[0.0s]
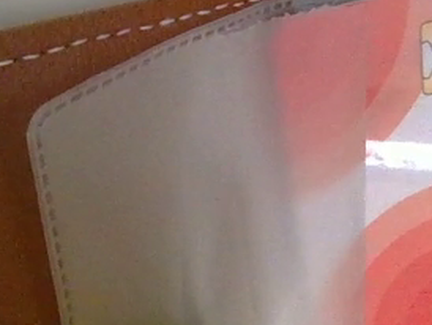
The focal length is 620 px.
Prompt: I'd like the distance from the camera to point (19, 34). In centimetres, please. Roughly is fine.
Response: 7

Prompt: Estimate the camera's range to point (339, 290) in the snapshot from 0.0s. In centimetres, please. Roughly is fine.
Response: 10

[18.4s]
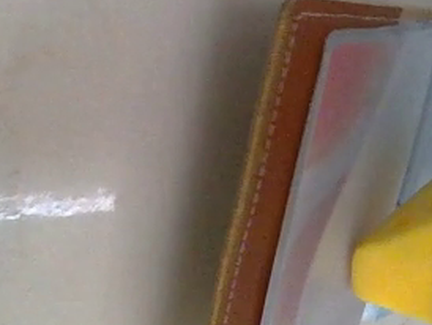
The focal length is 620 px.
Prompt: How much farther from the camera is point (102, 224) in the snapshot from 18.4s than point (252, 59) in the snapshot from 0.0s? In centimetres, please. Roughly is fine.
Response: 5

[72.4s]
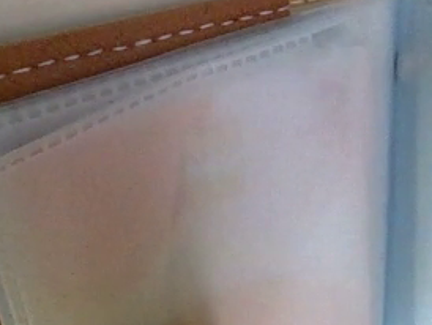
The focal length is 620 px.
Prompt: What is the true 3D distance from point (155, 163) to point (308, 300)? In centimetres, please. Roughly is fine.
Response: 4

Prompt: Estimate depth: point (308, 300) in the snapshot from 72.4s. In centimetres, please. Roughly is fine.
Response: 10

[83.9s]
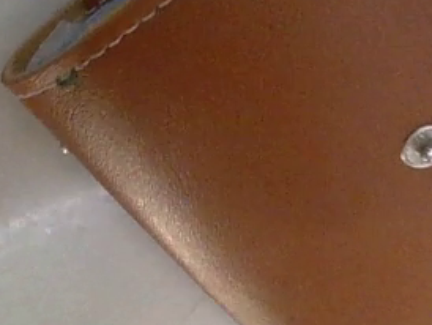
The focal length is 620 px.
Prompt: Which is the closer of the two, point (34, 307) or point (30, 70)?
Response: point (30, 70)

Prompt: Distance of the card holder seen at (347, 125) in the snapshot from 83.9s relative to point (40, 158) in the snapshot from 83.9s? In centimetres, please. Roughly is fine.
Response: 6

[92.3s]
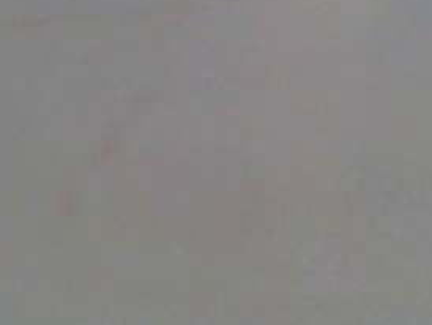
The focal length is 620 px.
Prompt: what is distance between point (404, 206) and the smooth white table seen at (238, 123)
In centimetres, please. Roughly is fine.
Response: 9

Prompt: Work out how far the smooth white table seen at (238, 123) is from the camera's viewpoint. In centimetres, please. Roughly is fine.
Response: 33

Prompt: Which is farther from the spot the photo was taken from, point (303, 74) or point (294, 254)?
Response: point (303, 74)

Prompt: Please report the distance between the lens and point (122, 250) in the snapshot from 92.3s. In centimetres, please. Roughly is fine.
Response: 29

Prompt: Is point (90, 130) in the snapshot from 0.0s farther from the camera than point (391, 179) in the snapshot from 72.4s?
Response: No

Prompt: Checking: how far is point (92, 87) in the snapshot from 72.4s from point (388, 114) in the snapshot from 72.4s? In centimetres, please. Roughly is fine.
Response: 5

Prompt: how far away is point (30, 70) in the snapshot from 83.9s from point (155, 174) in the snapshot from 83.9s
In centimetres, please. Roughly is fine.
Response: 3

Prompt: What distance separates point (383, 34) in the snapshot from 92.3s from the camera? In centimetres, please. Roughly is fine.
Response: 35

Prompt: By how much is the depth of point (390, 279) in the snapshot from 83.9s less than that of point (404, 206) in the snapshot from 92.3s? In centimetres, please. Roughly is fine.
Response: 16

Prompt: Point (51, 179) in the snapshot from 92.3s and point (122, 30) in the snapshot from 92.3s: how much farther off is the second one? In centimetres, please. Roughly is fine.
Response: 5

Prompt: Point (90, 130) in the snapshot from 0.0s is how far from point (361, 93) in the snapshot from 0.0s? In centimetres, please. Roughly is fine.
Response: 4

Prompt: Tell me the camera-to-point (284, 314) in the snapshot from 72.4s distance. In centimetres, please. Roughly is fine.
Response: 10

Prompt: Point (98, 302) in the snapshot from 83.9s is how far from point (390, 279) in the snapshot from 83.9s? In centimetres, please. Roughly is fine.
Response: 6

